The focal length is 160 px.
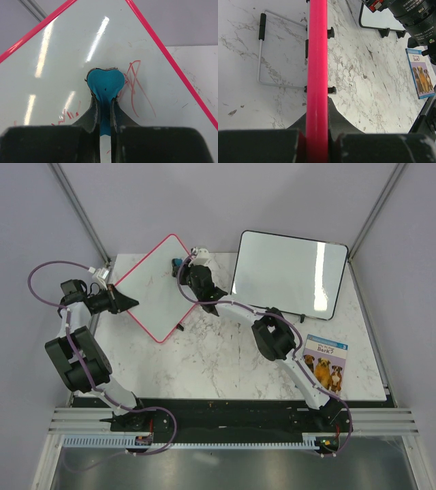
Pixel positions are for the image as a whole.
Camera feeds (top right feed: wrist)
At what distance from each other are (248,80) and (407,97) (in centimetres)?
55.9

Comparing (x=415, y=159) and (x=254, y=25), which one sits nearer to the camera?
(x=415, y=159)

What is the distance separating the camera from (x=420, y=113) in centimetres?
64.1

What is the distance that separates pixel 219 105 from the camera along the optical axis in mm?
230

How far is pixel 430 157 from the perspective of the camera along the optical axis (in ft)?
0.10

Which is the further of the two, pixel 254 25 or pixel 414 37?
pixel 254 25

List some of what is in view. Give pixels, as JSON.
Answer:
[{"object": "wire stand", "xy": [260, 46]}]

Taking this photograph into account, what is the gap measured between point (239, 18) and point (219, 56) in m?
0.08

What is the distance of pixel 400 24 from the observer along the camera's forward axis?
608 mm

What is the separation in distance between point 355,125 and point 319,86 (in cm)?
36.6

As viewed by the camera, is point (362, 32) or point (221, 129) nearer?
point (221, 129)

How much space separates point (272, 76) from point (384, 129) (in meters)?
0.36

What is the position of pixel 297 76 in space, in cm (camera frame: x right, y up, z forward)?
(-6.1, 1.2, 32.4)

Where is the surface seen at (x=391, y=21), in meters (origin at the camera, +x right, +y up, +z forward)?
(0.233, 0.216, 0.558)

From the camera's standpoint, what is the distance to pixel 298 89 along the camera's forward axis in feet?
1.04

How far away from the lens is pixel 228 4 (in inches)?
10.69

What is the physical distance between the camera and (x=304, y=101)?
32.1 centimetres

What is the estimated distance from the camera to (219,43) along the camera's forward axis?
0.25 meters
